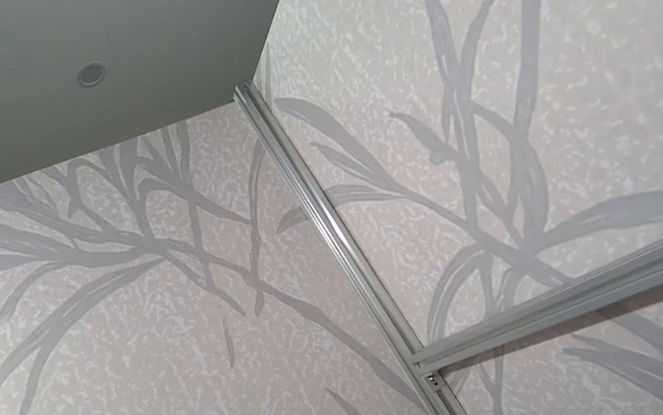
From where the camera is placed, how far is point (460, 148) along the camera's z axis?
0.65 metres

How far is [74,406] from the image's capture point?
58.1cm

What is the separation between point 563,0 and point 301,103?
1.343ft

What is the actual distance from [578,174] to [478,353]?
279 mm

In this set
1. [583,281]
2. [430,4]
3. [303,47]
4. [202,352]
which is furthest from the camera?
[303,47]

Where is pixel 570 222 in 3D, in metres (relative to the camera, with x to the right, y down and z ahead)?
(0.239, 0.020, 0.578)

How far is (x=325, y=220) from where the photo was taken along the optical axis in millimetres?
857

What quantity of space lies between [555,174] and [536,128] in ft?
0.16

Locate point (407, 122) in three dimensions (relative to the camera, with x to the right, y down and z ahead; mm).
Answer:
(90, -100, 694)

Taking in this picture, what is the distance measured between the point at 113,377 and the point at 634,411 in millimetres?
623

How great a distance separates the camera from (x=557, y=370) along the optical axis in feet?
2.11

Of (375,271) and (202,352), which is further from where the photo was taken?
(375,271)

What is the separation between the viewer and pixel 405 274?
30.89 inches

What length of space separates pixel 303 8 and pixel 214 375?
0.53m

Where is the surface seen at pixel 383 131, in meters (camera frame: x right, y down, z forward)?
(0.063, -0.096, 0.730)

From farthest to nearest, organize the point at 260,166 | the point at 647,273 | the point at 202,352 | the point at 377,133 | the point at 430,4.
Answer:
the point at 260,166, the point at 377,133, the point at 202,352, the point at 430,4, the point at 647,273

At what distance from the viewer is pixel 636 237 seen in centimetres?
53.6

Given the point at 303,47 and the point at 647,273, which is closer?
the point at 647,273

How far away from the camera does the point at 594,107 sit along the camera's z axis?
533 millimetres

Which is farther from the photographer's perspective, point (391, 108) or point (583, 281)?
point (391, 108)

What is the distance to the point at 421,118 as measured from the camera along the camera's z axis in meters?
0.68

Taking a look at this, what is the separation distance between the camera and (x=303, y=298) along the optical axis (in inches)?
31.30

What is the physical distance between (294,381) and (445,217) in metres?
0.31
